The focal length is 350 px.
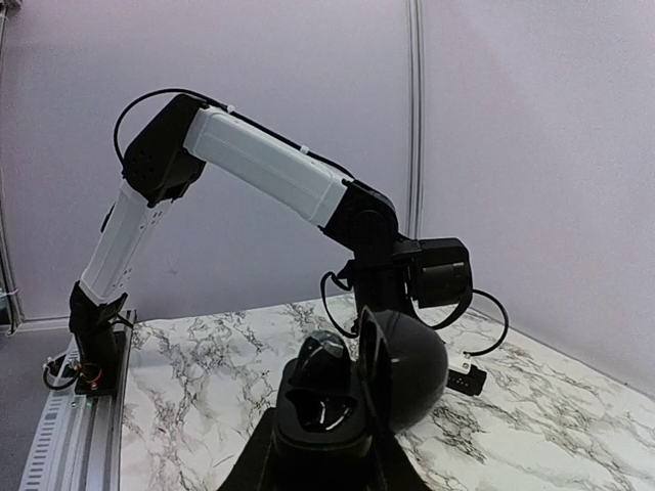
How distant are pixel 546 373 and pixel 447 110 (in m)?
0.651

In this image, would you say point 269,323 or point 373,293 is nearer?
point 373,293

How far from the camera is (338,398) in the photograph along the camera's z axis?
7.5 centimetres

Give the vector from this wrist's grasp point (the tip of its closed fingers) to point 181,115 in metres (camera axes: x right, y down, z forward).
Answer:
(-0.144, -0.186, 0.240)

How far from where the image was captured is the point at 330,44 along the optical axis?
0.779 meters

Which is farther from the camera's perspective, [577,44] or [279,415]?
[577,44]

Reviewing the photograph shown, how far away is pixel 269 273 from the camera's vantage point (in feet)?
2.740

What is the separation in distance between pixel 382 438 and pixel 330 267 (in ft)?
2.742

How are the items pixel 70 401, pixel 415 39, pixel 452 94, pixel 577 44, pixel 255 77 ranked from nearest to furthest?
pixel 70 401 < pixel 577 44 < pixel 255 77 < pixel 452 94 < pixel 415 39

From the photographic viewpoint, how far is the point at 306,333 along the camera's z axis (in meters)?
0.649

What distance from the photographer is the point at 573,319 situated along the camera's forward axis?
532mm

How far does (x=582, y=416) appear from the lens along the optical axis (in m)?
0.353

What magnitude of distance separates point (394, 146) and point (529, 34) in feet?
1.532

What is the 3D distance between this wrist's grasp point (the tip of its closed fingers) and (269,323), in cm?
61.3

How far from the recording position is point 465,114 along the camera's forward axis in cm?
76.0

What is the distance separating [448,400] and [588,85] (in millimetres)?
584

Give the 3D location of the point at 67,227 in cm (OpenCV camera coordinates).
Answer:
(-53.0, -3.3, 61.3)

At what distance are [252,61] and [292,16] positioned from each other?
0.160 m

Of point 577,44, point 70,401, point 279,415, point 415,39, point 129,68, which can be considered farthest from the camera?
point 415,39

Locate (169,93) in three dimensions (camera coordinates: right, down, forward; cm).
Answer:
(-31.3, -31.3, 64.9)

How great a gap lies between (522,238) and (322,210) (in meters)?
0.514

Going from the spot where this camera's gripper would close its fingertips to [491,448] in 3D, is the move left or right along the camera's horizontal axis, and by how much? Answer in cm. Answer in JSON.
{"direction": "right", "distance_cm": 20.5}

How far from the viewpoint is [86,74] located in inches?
22.21

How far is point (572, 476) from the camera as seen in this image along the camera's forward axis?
0.863ft

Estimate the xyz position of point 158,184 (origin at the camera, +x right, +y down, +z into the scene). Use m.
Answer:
(-0.176, -0.064, 0.356)

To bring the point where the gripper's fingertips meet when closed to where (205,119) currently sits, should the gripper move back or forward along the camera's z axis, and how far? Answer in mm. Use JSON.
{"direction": "forward", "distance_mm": 247}

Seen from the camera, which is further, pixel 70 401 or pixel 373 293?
pixel 70 401
